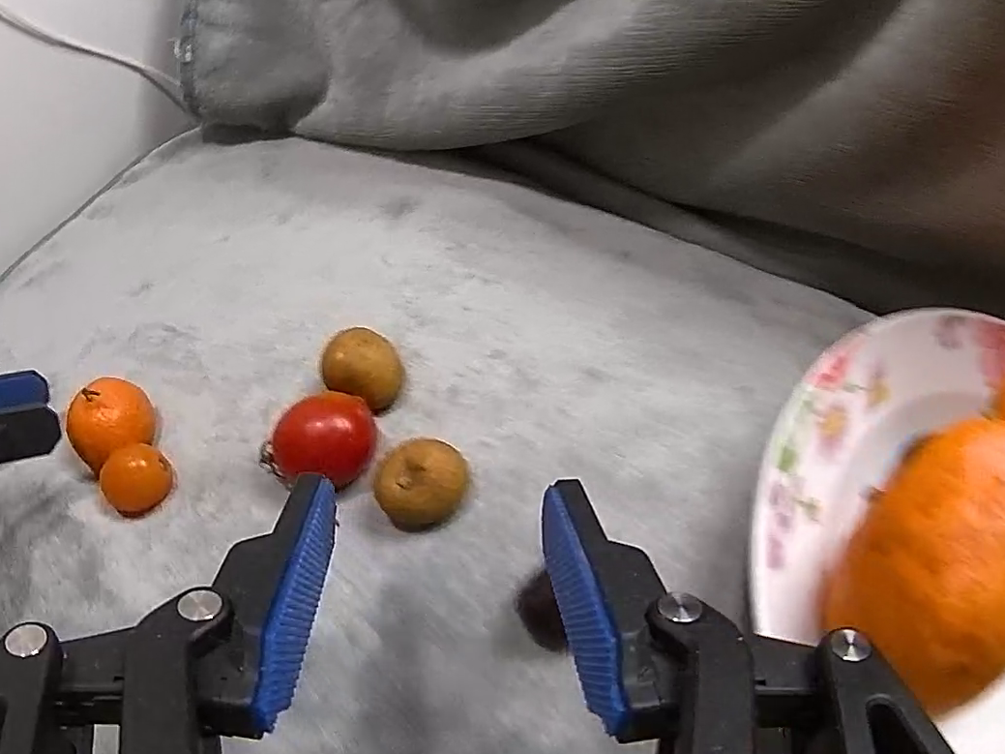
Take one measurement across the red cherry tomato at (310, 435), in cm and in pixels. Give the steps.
Physical size ≈ 3.2 cm
Endpoints: (273, 429), (373, 446)
Size in the image = √((373 - 273)² + (446 - 429)²) = 101 px
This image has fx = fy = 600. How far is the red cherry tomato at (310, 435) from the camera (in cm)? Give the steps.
Depth = focal length · physical size / size in the image = 600 · 3.2 / 101 = 19.0 cm
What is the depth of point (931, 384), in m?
0.14
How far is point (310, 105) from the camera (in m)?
0.33
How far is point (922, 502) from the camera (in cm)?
8.3
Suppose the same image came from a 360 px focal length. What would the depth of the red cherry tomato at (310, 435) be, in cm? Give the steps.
Depth = focal length · physical size / size in the image = 360 · 3.2 / 101 = 11.4 cm
